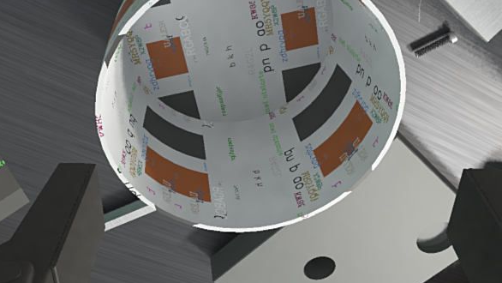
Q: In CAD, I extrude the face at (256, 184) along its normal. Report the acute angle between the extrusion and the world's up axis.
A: roughly 89 deg
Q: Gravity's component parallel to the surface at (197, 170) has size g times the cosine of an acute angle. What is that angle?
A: roughly 2 deg
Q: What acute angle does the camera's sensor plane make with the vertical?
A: roughly 55 deg
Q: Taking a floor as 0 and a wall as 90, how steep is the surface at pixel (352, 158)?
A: roughly 89 deg
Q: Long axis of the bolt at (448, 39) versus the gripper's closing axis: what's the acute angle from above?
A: roughly 28 deg
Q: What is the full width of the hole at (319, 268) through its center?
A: roughly 0.016 m
